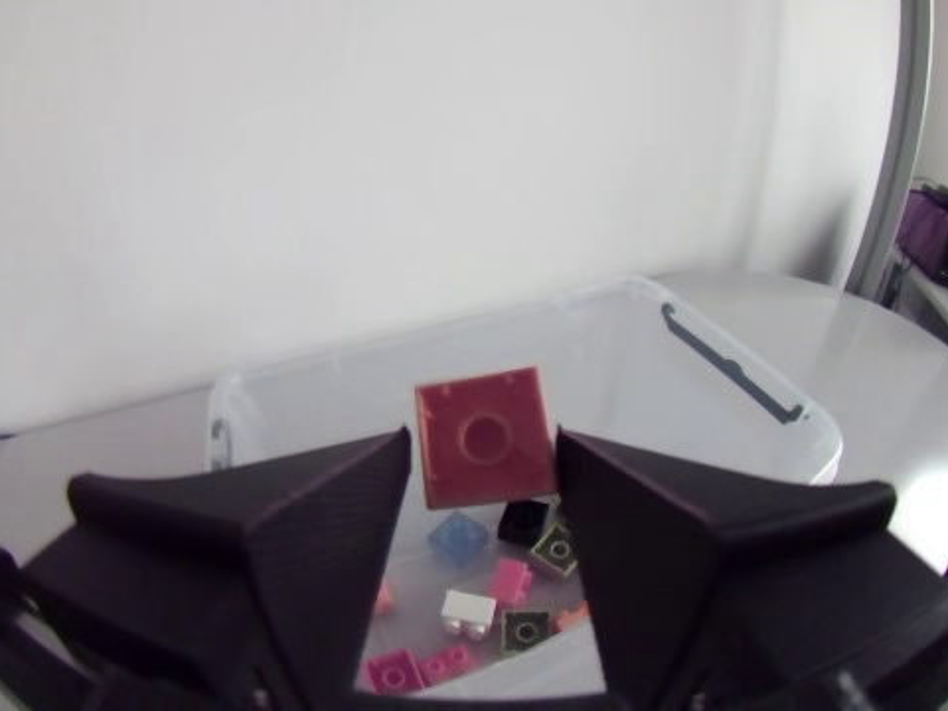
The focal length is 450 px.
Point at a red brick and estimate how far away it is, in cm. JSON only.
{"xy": [484, 435], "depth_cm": 10.4}
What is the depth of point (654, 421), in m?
0.299
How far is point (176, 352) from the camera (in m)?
0.429
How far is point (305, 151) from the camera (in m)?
0.393
